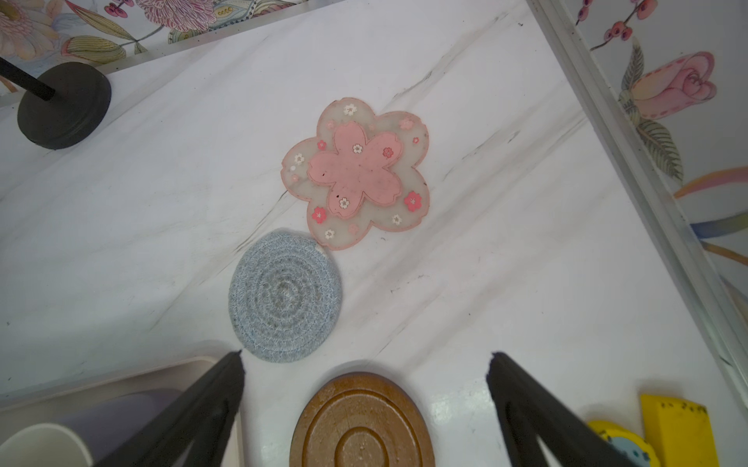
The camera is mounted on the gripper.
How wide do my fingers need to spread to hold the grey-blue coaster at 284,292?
0.107 m
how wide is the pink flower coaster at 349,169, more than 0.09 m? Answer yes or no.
yes
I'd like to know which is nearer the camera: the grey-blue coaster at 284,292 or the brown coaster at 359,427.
the brown coaster
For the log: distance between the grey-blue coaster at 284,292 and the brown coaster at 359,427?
0.118 m
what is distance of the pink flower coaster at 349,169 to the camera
0.265 m
